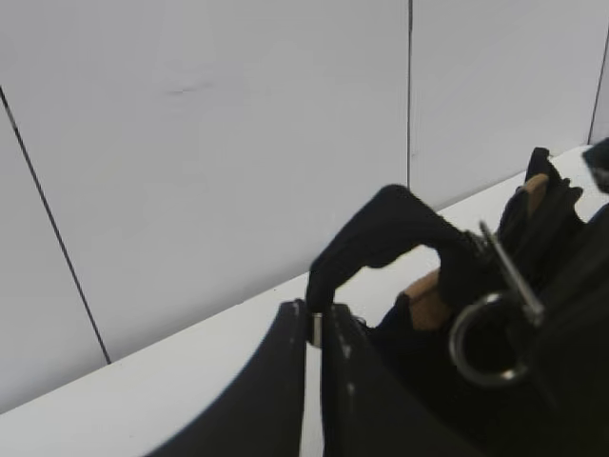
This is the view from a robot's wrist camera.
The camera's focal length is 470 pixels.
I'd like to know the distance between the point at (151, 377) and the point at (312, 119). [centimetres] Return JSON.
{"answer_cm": 27.6}

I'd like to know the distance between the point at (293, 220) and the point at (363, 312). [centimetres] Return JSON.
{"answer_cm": 12.4}

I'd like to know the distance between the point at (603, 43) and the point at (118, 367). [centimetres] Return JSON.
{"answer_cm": 75.9}

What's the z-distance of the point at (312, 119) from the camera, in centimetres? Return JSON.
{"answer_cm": 46.5}

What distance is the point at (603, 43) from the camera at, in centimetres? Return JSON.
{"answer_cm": 68.5}

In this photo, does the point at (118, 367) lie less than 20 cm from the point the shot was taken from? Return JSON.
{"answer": false}

